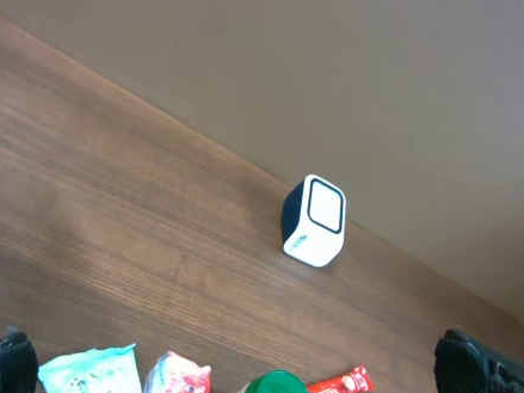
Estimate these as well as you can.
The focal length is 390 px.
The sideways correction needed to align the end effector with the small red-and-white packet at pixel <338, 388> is 12.6 cm to the right.
